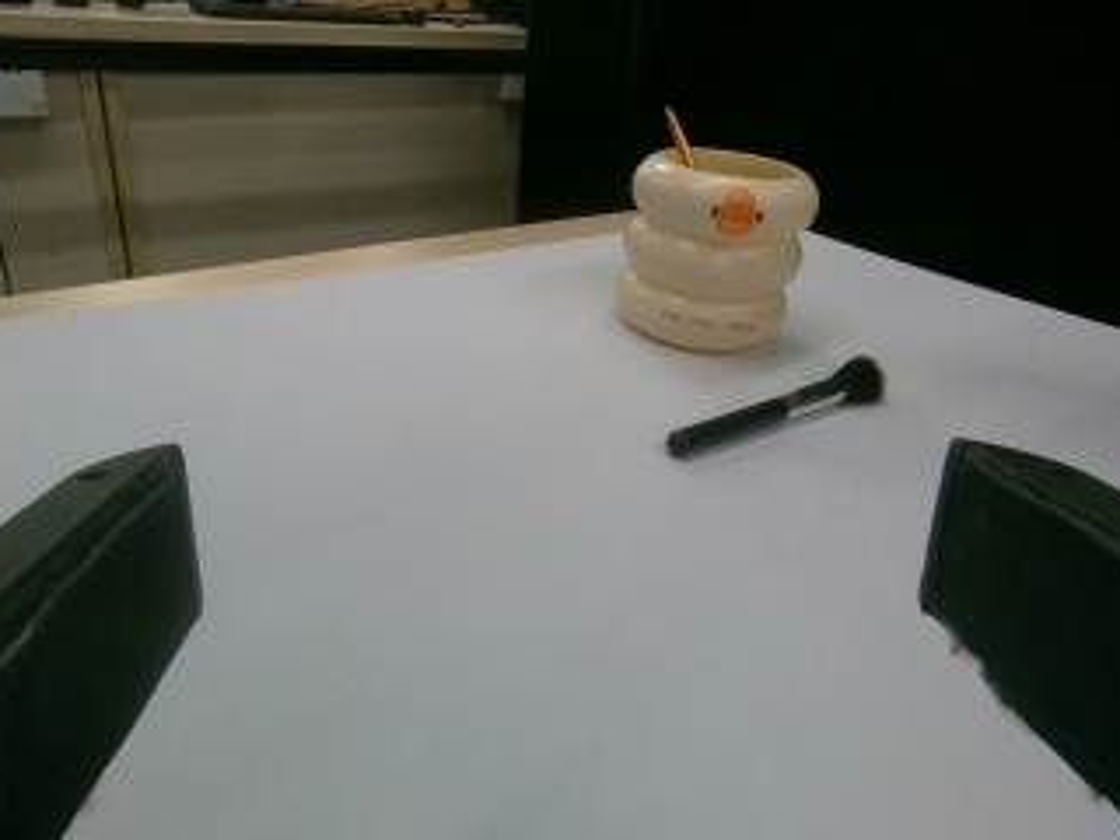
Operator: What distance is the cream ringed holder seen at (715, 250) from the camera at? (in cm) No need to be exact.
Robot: around 41cm
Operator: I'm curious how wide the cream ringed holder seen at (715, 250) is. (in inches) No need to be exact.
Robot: around 4in
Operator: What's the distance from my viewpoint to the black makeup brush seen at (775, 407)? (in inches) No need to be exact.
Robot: around 14in
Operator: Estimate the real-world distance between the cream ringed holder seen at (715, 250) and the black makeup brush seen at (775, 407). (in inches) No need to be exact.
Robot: around 4in
